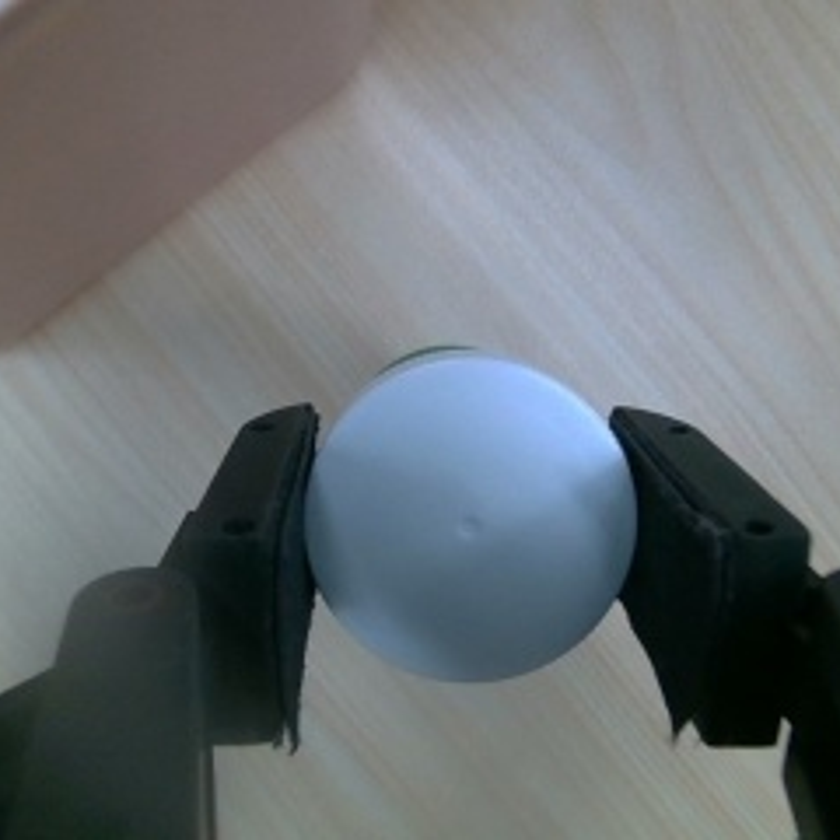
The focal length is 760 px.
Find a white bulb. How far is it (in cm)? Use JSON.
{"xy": [470, 484], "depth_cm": 8.7}
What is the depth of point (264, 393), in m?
0.21
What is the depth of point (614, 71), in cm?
19.2
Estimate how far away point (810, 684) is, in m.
0.07
